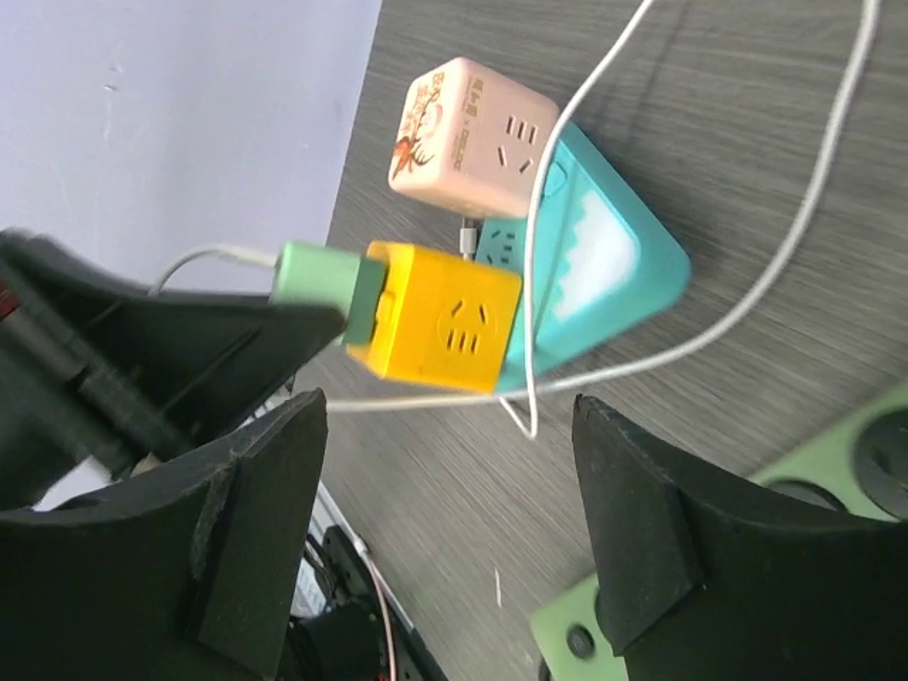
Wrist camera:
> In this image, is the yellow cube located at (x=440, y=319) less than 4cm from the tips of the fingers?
Nope.
